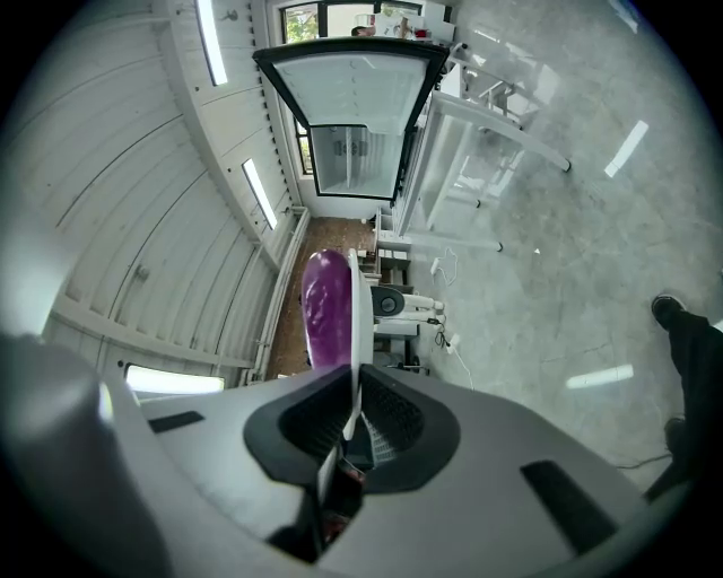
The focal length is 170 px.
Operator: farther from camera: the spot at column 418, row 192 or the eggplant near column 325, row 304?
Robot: The spot at column 418, row 192.
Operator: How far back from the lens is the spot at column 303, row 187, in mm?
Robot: Close to 3778mm.
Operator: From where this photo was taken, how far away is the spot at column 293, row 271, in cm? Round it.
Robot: It's roughly 376cm from the lens.
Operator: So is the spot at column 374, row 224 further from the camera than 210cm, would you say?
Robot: yep
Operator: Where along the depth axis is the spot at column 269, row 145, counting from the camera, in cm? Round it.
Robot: Somewhere near 250cm.
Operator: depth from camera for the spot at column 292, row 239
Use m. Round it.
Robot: Roughly 3.67m from the viewpoint.
